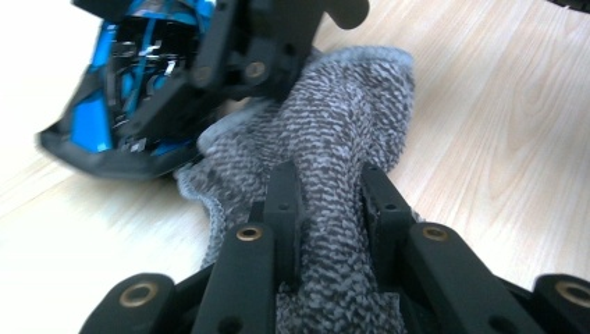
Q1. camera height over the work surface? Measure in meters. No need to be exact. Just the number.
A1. 0.16

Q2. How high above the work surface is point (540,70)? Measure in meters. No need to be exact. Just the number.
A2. 0.00

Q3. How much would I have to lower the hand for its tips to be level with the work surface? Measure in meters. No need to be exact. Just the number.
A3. 0.05

